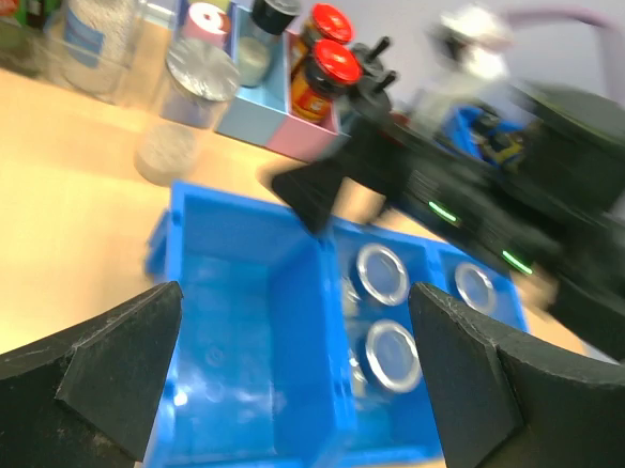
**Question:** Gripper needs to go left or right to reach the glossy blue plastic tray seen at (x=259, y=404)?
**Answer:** left

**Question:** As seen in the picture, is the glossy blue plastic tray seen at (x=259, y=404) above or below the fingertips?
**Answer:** below

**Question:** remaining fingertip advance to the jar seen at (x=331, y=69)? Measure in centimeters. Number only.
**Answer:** 39.1

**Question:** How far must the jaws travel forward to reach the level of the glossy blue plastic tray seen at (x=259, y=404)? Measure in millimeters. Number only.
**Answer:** 58

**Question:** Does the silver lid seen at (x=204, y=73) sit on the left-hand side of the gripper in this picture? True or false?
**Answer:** true

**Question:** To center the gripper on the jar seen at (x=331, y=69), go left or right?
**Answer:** right

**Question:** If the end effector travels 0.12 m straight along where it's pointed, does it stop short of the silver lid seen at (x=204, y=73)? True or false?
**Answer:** true

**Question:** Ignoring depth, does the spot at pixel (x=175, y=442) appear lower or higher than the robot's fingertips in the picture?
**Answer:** lower

